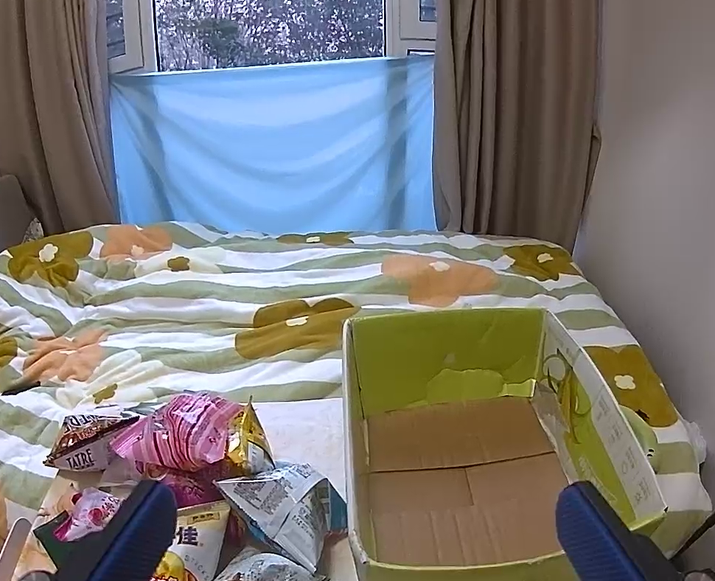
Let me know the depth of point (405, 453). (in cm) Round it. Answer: About 49 cm.
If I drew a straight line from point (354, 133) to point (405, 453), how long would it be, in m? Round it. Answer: About 1.37 m.
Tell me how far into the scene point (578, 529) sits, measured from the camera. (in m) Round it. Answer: About 0.09 m.
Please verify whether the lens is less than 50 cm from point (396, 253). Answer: No.
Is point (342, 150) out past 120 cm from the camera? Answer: Yes.
